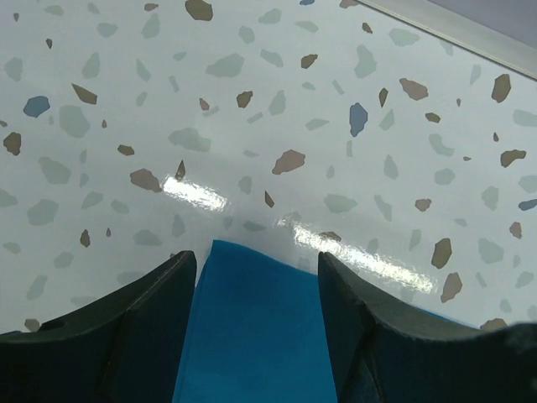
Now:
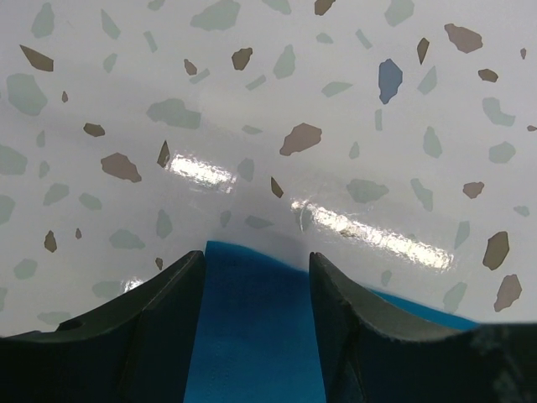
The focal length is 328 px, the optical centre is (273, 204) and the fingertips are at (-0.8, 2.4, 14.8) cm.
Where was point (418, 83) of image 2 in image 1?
[379, 121]
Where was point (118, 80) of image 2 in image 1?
[147, 112]
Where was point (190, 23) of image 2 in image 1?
[205, 71]
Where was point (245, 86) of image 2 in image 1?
[246, 120]
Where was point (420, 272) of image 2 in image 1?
[382, 269]
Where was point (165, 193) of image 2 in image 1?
[180, 201]
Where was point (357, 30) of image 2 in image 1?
[333, 80]
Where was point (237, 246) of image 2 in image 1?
[237, 245]
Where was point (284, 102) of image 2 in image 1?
[276, 133]
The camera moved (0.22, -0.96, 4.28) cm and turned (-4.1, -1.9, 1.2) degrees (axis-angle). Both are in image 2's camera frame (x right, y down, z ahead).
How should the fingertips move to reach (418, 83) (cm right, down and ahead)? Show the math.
Same point in image 1: (379, 121)
Lens distortion: small
Without the rotation = (379, 121) rotated by (4.1, 1.9, -1.2) degrees = (392, 92)
Parallax in x = 392 - 418 = -26 px
Pixels from centre = 392 - 273 = 119 px
Depth = (focal length * move right - pixels from centre * move ahead) / parallax = (328 * 0.22 - 119 * 4.28) / (-26) = (72.16 - 509.32) / (-26) = -437.16 / (-26) = 16.8 cm
Right of the camera = (x - centre x) * depth / focal length = (418 - 273) * 16.8 / 328 = 7.4 cm
Down from the camera = (y - centre y) * depth / focal length = (83 - 204) * 16.8 / 328 = -6.2 cm
Offset = (right, down, depth) - fingertips = (7.4, -6.2, 16.8) - (-0.8, 2.4, 14.8) = (8.2, -8.6, 2.0) cm
If I closed now, would that point be between the fingertips? no
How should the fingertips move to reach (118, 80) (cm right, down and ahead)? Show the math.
Same point in image 1: (147, 112)
Lens distortion: small
Without the rotation = (147, 112) rotated by (4.1, 1.9, -1.2) degrees = (154, 90)
Parallax in x = 154 - 118 = 36 px
Pixels from centre = 154 - 273 = -119 px
Depth = (focal length * move right - pixels from centre * move ahead) / parallax = (328 * 0.22 - (-119) * 4.28) / 36 = (72.16 - (-509.32)) / 36 = 581.48 / 36 = 16.2 cm
Right of the camera = (x - centre x) * depth / focal length = (118 - 273) * 16.2 / 328 = -7.7 cm
Down from the camera = (y - centre y) * depth / focal length = (80 - 204) * 16.2 / 328 = -6.1 cm
Offset = (right, down, depth) - fingertips = (-7.7, -6.1, 16.2) - (-0.8, 2.4, 14.8) = (-6.9, -8.5, 1.4) cm
If I closed now, would that point be between the fingertips? no
